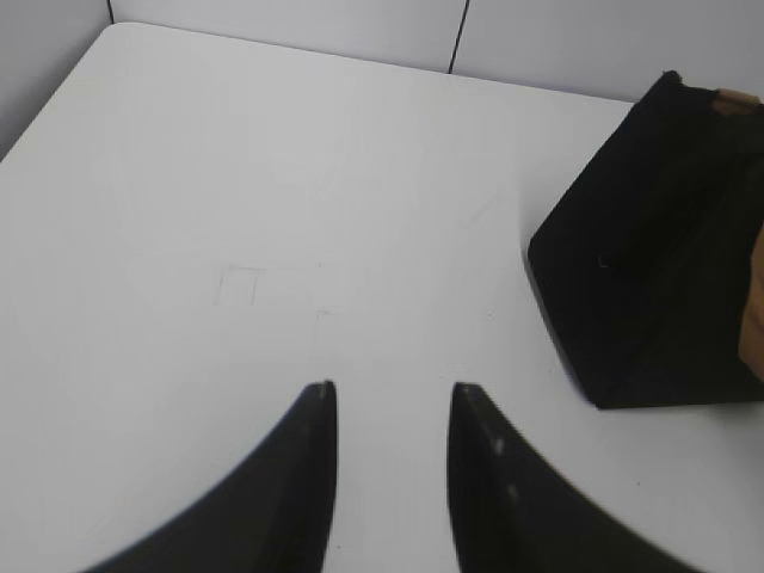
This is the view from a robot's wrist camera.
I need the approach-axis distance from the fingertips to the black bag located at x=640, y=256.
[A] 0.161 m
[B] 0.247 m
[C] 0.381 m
B
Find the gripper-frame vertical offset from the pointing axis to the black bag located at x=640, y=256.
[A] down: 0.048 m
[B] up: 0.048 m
A
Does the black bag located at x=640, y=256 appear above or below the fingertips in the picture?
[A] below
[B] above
B
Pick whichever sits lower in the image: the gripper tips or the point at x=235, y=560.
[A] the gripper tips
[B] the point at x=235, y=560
B
